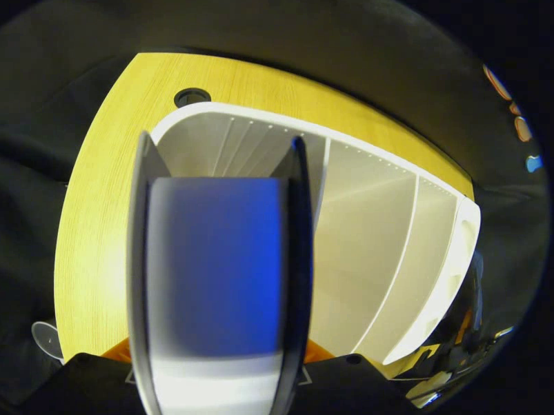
Prompt: Compute the depth of the spot at x=44, y=229 in camera coordinates. In centimetres, please.
Response: I'd estimate 34.6 centimetres.

Prompt: Distance of the spot at x=168, y=100 relative to the spot at x=54, y=240 (centimetres)?
Response: approx 60.5 centimetres

Prompt: Which is farther out, the spot at x=59, y=120 or the spot at x=87, y=241?
Response: Farther: the spot at x=59, y=120

Prompt: Which object lies further away from the lens, the spot at x=54, y=240 or the spot at x=111, y=160?
Response: Looks like the spot at x=54, y=240.

